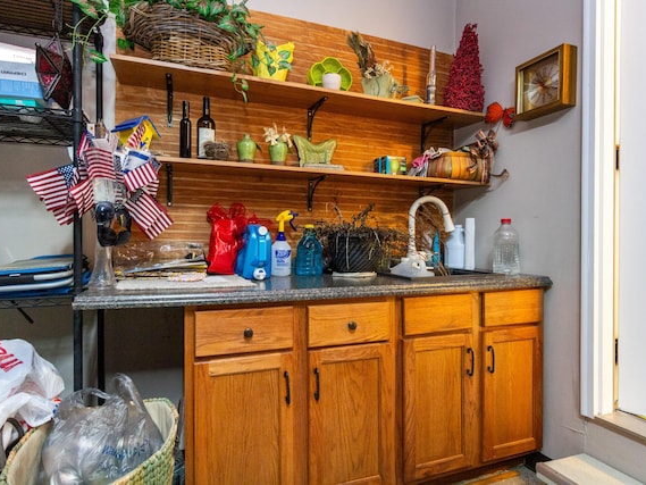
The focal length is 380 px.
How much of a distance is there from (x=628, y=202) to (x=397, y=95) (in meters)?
1.20

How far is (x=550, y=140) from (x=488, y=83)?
556 mm

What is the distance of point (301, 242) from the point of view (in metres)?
1.91

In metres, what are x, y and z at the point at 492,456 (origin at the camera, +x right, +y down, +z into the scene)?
(0.74, 0.94, 1.67)

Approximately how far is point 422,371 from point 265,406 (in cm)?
66

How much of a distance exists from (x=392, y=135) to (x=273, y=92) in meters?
0.80

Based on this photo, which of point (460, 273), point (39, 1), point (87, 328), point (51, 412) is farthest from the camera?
point (460, 273)

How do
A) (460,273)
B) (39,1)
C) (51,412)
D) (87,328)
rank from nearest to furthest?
(51,412) → (39,1) → (87,328) → (460,273)

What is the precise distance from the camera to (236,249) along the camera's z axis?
1806mm

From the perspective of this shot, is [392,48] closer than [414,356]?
No

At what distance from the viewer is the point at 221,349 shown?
1.27m

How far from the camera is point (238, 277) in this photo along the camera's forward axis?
1.67m

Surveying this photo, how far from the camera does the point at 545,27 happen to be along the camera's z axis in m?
1.85

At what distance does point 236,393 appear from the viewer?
1282mm

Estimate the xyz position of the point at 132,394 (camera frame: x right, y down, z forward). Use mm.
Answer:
(-602, 479, 1174)

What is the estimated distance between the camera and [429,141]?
239 cm

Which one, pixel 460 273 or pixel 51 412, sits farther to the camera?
pixel 460 273

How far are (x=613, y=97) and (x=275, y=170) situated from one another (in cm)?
151

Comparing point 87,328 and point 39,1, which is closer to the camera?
point 39,1

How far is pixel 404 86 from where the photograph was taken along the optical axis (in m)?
2.12

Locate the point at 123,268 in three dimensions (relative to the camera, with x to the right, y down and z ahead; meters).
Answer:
(-0.86, 0.11, 1.60)

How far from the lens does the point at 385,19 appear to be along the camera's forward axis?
2258 mm

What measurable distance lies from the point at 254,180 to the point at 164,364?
1.03m
